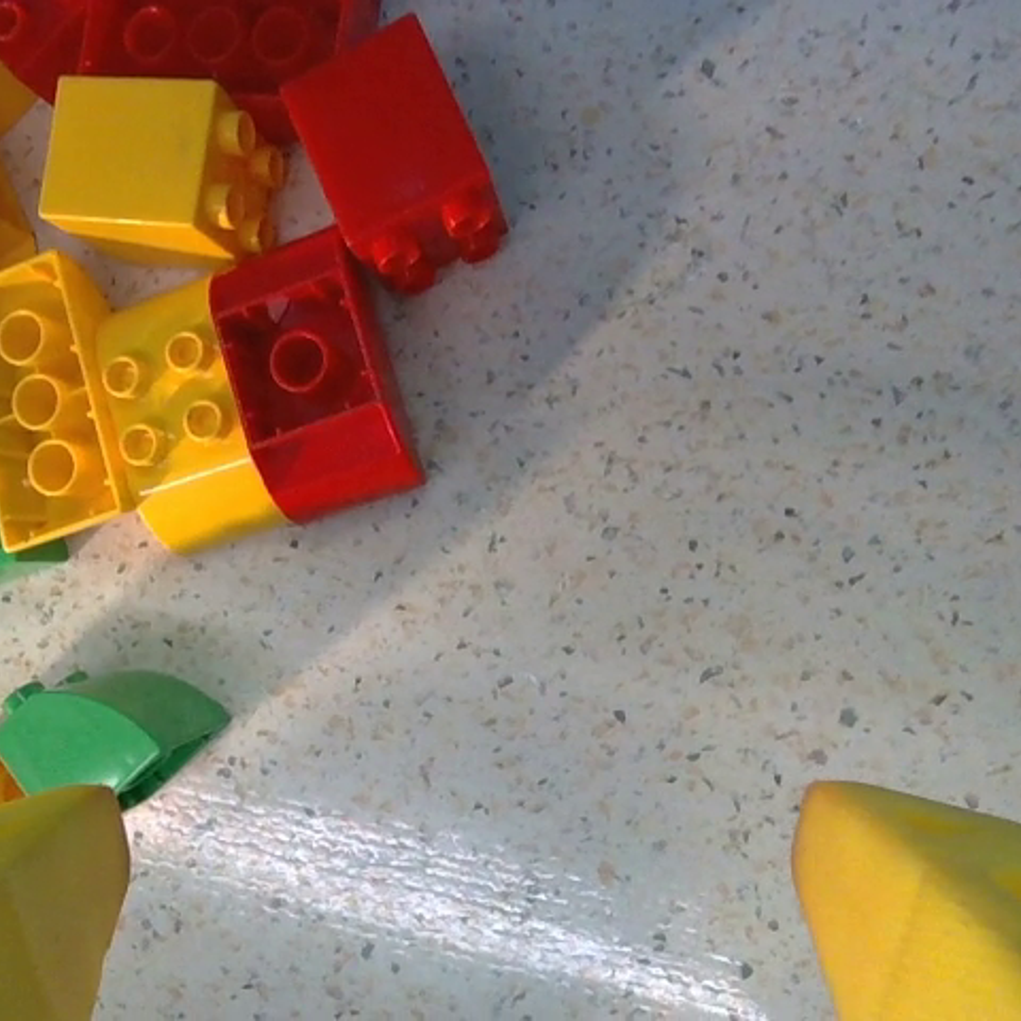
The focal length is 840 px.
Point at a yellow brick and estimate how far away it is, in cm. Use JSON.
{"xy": [160, 175], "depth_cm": 17.5}
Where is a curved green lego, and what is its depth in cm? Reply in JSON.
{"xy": [128, 728], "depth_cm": 17.0}
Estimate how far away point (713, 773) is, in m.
0.177
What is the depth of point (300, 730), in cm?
19.6
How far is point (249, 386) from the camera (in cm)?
17.9
